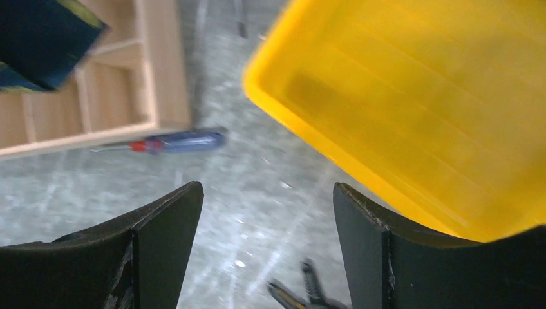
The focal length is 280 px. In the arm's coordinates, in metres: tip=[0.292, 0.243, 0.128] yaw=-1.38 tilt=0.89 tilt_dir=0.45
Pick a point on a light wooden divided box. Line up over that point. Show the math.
Light wooden divided box: pixel (120, 103)
Spot straight below the gripper: (310, 171)
Offset right in the picture ≈ -0.205 m
Offset up in the picture ≈ 0.070 m
Picture right, in the arm's axes = (cos(yaw), sin(yaw)) = (cos(-1.38), sin(-1.38)) = (0.190, -0.982)
Picture up, in the arm's axes = (-sin(yaw), cos(yaw)) = (0.982, 0.190)
Move = offset right * picture right + offset up * picture up = -0.205 * (0.190, -0.982) + 0.070 * (0.982, 0.190) = (0.030, 0.215) m
Goal = tip + move = (0.292, 0.243) + (0.030, 0.215) = (0.322, 0.458) m
Distance to move = sqrt(0.030^2 + 0.215^2) = 0.217 m
Lined up already (within 0.02 m)? 0.217 >= 0.02, so no
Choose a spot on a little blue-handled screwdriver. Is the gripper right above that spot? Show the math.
Little blue-handled screwdriver: pixel (183, 141)
Spot straight below the gripper: (310, 171)
Offset right in the picture ≈ -0.132 m
Offset up in the picture ≈ 0.028 m
Picture right, in the arm's axes = (cos(yaw), sin(yaw)) = (cos(-1.38), sin(-1.38)) = (0.190, -0.982)
Picture up, in the arm's axes = (-sin(yaw), cos(yaw)) = (0.982, 0.190)
Move = offset right * picture right + offset up * picture up = -0.132 * (0.190, -0.982) + 0.028 * (0.982, 0.190) = (0.002, 0.135) m
Goal = tip + move = (0.292, 0.243) + (0.002, 0.135) = (0.294, 0.378) m
Distance to move = sqrt(0.002^2 + 0.135^2) = 0.135 m
Lined up (within 0.02 m)? 0.135 >= 0.02, so no
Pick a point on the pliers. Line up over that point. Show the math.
Pliers: pixel (283, 295)
Spot straight below the gripper: (310, 171)
Offset right in the picture ≈ -0.025 m
Offset up in the picture ≈ -0.121 m
Picture right, in the arm's axes = (cos(yaw), sin(yaw)) = (cos(-1.38), sin(-1.38)) = (0.190, -0.982)
Picture up, in the arm's axes = (-sin(yaw), cos(yaw)) = (0.982, 0.190)
Move = offset right * picture right + offset up * picture up = -0.025 * (0.190, -0.982) + (-0.121) * (0.982, 0.190) = (-0.124, 0.002) m
Goal = tip + move = (0.292, 0.243) + (-0.124, 0.002) = (0.168, 0.245) m
Distance to move = sqrt((-0.124)^2 + 0.002^2) = 0.124 m
Lined up already (within 0.02 m)? 0.124 >= 0.02, so no
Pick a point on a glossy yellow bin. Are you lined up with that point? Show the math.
Glossy yellow bin: pixel (402, 80)
Spot straight below the gripper: (310, 171)
Offset right in the picture ≈ 0.079 m
Offset up in the picture ≈ 0.078 m
Picture right, in the arm's axes = (cos(yaw), sin(yaw)) = (cos(-1.38), sin(-1.38)) = (0.190, -0.982)
Picture up, in the arm's axes = (-sin(yaw), cos(yaw)) = (0.982, 0.190)
Move = offset right * picture right + offset up * picture up = 0.079 * (0.190, -0.982) + 0.078 * (0.982, 0.190) = (0.092, -0.063) m
Goal = tip + move = (0.292, 0.243) + (0.092, -0.063) = (0.384, 0.180) m
Distance to move = sqrt(0.092^2 + (-0.063)^2) = 0.112 m
Lined up (within 0.02 m)? 0.112 >= 0.02, so no
